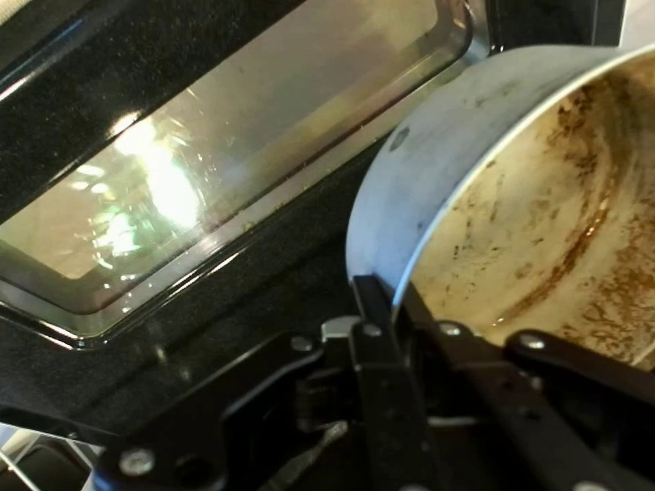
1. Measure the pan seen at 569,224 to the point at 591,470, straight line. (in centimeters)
18.5 cm
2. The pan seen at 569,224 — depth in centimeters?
24.1 cm
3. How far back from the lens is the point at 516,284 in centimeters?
24.8 cm
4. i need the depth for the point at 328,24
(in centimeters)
35.2 cm
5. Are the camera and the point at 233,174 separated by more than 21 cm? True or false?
true
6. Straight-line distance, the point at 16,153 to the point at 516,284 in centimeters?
27.5 cm
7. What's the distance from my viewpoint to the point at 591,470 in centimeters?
7.6 cm
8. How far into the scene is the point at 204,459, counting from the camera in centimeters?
8.5 cm
